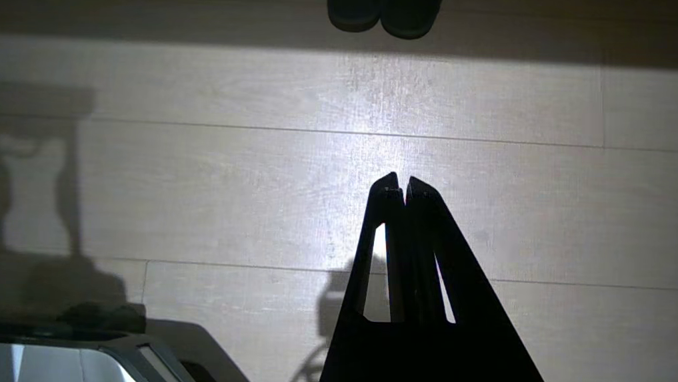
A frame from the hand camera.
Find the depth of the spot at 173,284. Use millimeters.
600 millimeters
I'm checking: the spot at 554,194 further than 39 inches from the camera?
no
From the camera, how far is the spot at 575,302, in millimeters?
561 millimeters
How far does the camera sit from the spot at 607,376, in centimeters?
54.4 centimeters
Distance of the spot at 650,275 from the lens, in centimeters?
55.9 centimeters
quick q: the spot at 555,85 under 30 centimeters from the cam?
no
